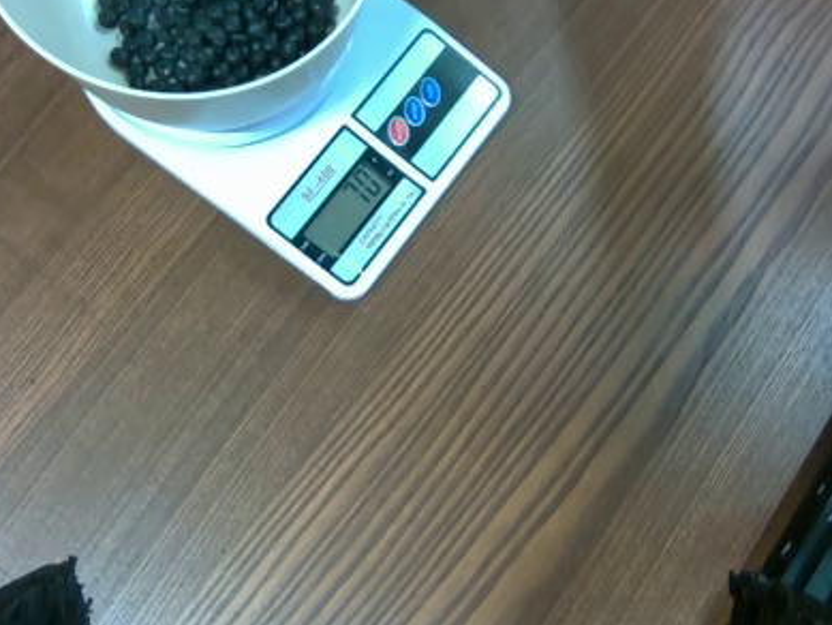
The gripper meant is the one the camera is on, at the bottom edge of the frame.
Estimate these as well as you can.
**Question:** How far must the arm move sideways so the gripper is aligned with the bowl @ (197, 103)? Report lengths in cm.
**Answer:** left 9.1 cm

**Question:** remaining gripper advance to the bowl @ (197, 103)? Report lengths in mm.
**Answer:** 223 mm

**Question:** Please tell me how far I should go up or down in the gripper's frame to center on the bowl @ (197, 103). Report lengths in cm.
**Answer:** up 4.3 cm

